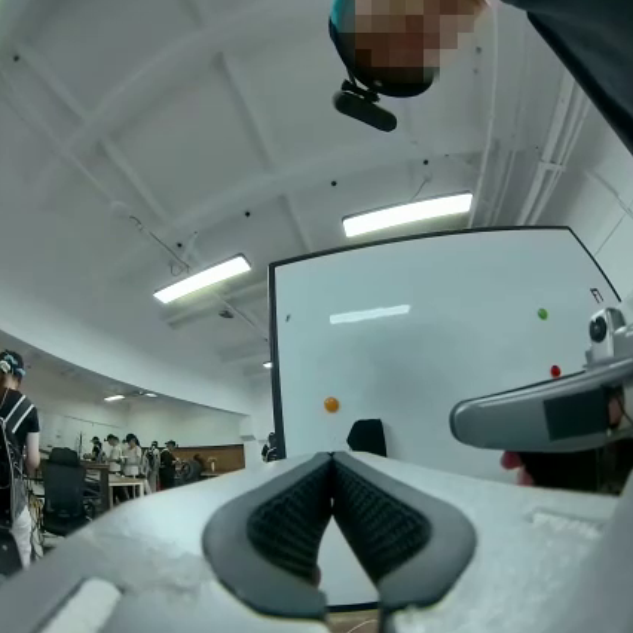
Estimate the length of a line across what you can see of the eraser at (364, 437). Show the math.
True size ≈ 7.4 cm
Edges: (346, 437), (385, 437)
Apparent size = 385 - 346 = 39 px
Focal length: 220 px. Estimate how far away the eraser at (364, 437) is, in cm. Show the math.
Distance from the camera = focal length × true size / apparent size = 220 × 7.4 / 39 = 41.7 cm
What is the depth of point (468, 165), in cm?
193.9
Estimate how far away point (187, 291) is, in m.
2.252
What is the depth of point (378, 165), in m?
2.009
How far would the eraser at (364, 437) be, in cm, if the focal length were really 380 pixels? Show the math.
Distance from the camera = focal length × true size / apparent size = 380 × 7.4 / 39 = 72.1 cm
